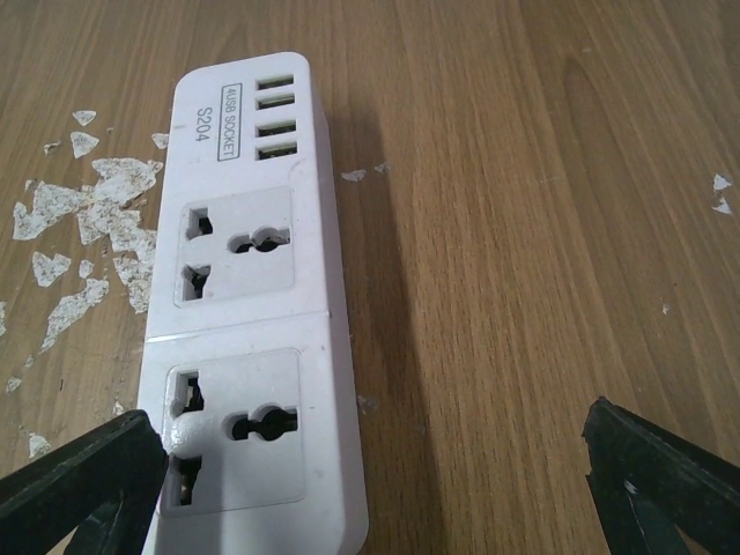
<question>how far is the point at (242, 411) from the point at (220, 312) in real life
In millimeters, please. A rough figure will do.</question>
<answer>The vector from the point at (220, 312) to the point at (242, 411) has a length of 27 mm.</answer>
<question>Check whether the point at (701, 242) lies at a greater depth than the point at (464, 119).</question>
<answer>nope</answer>
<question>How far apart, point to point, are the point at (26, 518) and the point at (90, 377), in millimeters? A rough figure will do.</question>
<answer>The segment joining the point at (26, 518) and the point at (90, 377) has a length of 98 mm.</answer>
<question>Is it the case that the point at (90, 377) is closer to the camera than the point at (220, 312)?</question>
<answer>nope</answer>
